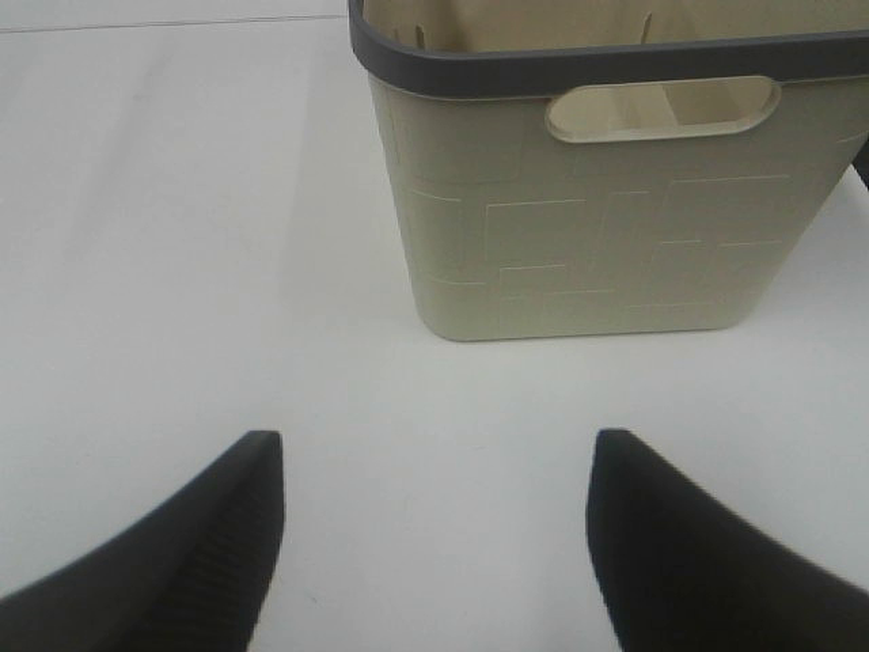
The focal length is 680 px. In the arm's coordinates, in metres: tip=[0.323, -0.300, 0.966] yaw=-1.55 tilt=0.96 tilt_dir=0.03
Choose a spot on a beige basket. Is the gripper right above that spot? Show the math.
Beige basket: at (598, 190)
Where the gripper would land: below the picture
Offset right in the picture ≈ 0.077 m
Offset up in the picture ≈ 0.172 m
Picture right, in the arm's axes = (cos(yaw), sin(yaw)) = (cos(-1.55), sin(-1.55)) = (0.021, -1.000)
Picture up, in the arm's axes = (-sin(yaw), cos(yaw)) = (1.000, 0.021)
Move = offset right × picture right + offset up × picture up = 0.077 × (0.021, -1.000) + 0.172 × (1.000, 0.021) = (0.174, -0.073) m
Goal = tip + move = (0.323, -0.300) + (0.174, -0.073) = (0.497, -0.373) m
Length of the move = √(0.174² + (-0.073)²) = 0.189 m
Lined up (within 0.02 m)? 0.189 ≥ 0.02, so no
